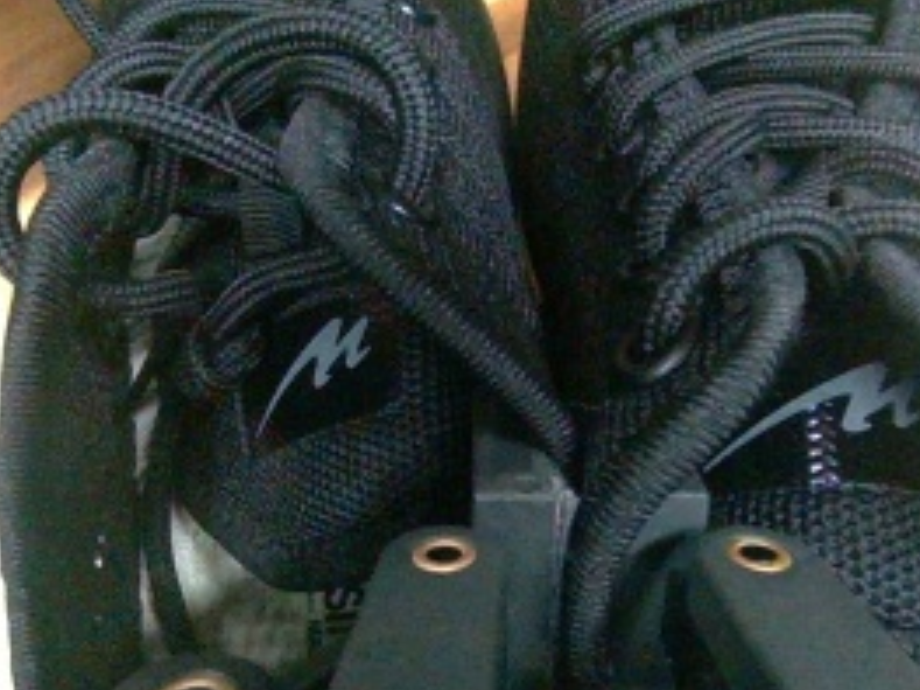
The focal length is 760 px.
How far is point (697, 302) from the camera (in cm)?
8.6
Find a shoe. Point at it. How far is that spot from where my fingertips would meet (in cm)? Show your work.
Where the fingertips would meet: at (551, 460), depth ≈ 11.4 cm
Shoe: at (271, 320), depth ≈ 9.9 cm
Ahead = object depth − fingertip depth = 9.9 − 11.4 = -1.5 cm
Right of the fingertips ≈ -3.8 cm
Down from the fingertips ≈ -1.9 cm
Total distance = √(ahead² + right² + down²) = √((-1.5)² + (-3.8)² + (-1.9)²) = 4.5 cm
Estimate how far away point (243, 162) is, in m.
0.09
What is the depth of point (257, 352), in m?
0.10
